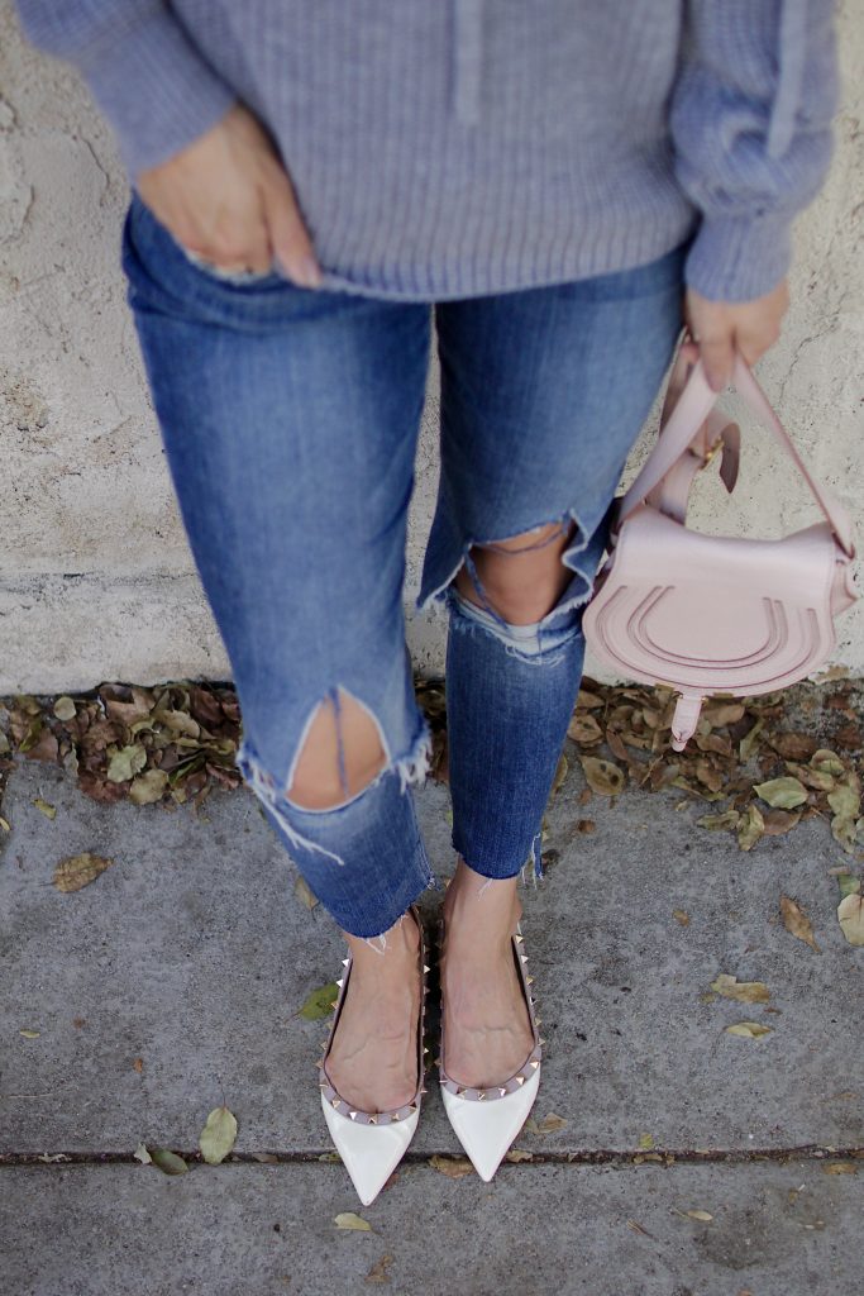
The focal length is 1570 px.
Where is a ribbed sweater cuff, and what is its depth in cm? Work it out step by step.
Location: (739, 257)
Edge pixels: (686, 277), (789, 236)
Span in pixels = √((789 - 686)² + (277 - 236)²) = 111 px
True span ≈ 7.2 cm
Depth = focal length · true span / span in pixels = 1570 · 7.2 / 111 = 101.8 cm
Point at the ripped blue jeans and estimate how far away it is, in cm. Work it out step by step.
Location: (339, 528)
Edge pixels: (376, 300), (418, 896)
Span in pixels = √((418 - 376)² + (896 - 300)²) = 597 px
True span ≈ 41.4 cm
Depth = focal length · true span / span in pixels = 1570 · 41.4 / 597 = 108.9 cm
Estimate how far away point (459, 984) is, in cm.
157.0
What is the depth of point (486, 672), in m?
1.377
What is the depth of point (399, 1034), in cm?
153.4
